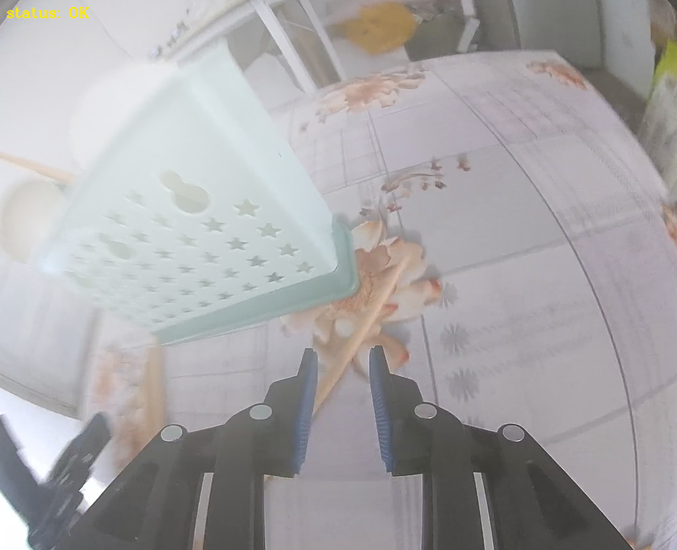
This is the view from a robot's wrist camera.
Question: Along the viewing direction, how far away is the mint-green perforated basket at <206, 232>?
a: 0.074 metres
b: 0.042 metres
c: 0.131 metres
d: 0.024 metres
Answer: c

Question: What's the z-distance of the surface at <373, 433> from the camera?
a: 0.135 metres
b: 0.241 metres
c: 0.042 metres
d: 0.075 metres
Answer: a

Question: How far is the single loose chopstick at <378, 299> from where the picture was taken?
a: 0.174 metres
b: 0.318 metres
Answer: a

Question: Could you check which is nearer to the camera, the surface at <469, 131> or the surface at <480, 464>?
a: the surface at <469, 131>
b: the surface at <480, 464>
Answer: b

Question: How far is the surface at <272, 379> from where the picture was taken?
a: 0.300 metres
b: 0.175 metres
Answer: b

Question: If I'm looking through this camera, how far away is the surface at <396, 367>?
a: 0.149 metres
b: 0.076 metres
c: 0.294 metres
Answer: a

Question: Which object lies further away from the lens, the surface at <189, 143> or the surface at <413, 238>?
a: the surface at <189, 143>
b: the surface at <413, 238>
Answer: b

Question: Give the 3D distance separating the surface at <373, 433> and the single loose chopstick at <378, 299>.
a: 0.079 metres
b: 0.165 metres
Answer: a

